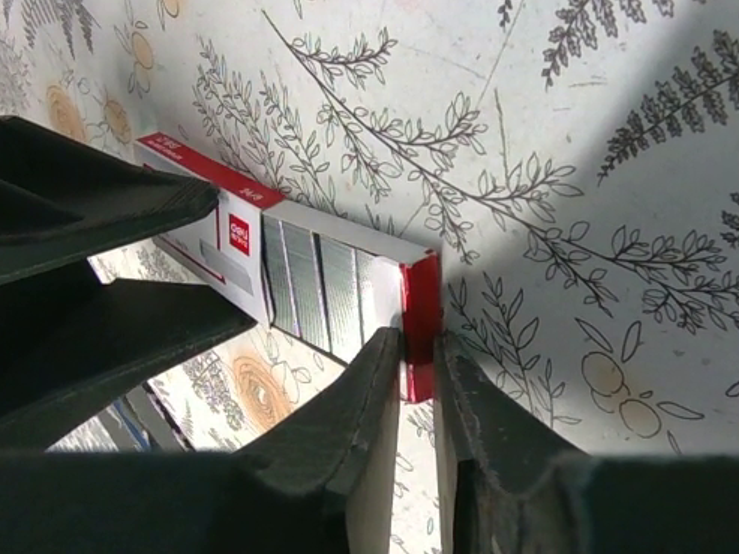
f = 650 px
Teleop check — nudging the hand 1.3 cm forward, would it still be short of the short silvery-grey strip @ (300, 247)? Reply YES or NO.
YES

